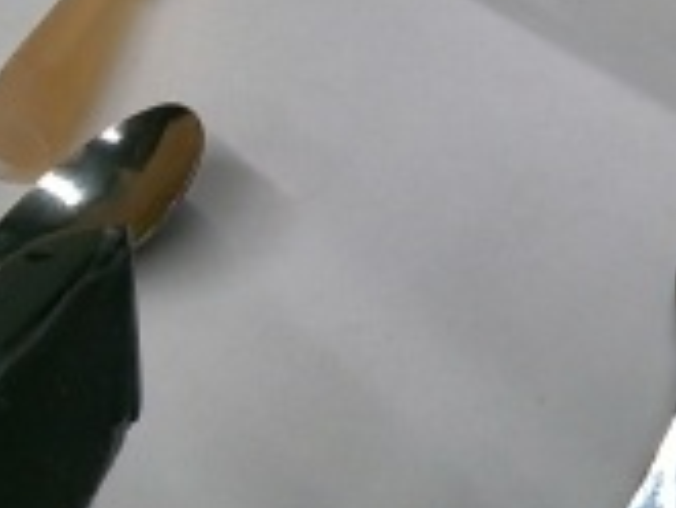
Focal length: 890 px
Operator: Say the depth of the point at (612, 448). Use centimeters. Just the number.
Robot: 14.2
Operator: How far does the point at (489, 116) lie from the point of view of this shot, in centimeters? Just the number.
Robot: 19.1
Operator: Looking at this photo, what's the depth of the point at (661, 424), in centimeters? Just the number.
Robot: 14.4
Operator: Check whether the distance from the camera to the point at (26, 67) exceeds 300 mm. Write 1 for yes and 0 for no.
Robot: 0
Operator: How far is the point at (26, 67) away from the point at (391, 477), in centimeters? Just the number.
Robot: 11.9
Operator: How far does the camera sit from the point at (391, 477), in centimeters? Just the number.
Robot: 14.4
